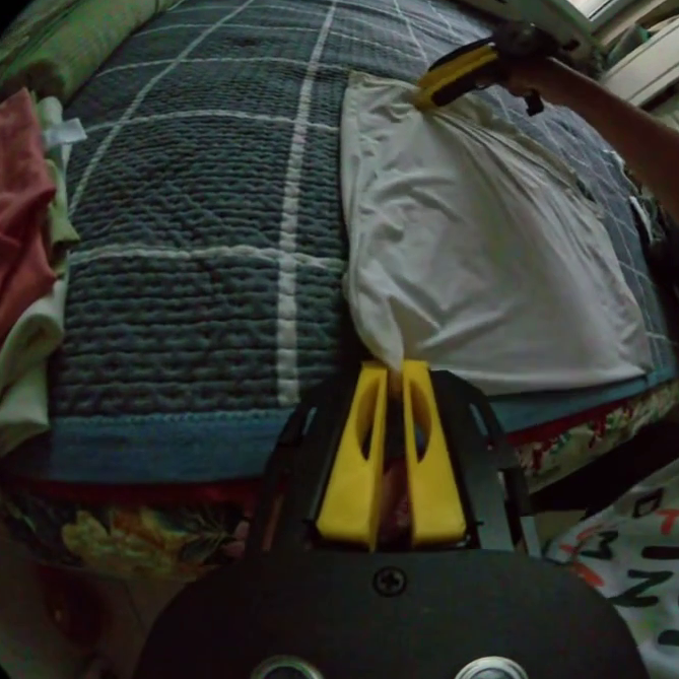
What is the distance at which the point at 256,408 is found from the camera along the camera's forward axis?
17.7 cm

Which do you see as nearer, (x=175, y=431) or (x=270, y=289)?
(x=175, y=431)

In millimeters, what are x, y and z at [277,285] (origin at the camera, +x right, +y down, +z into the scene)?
(-45, -39, 206)

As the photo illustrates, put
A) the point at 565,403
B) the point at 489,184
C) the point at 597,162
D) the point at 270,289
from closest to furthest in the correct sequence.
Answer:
1. the point at 270,289
2. the point at 565,403
3. the point at 489,184
4. the point at 597,162

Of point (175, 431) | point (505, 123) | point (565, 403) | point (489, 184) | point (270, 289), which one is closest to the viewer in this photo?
point (175, 431)

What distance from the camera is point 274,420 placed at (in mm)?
177

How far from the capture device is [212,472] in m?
0.159

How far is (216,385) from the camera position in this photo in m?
0.177

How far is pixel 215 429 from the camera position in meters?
0.168

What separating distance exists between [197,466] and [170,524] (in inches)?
2.18

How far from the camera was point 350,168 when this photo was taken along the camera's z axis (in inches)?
10.20

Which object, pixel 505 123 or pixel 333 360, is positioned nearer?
pixel 333 360

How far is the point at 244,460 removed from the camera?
165 millimetres

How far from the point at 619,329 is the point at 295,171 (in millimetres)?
535

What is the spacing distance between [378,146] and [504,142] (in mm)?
304

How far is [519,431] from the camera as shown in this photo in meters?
0.235

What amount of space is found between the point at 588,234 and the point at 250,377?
641 millimetres

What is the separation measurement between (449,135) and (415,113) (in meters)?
0.059

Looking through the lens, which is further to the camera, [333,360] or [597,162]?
[597,162]

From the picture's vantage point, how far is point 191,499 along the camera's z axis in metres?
0.157

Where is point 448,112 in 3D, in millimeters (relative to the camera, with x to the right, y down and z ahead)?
(154, -374, 359)

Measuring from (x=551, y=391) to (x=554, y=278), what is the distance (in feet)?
0.527

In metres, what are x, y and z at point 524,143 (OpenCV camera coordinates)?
(0.343, -0.404, 0.416)
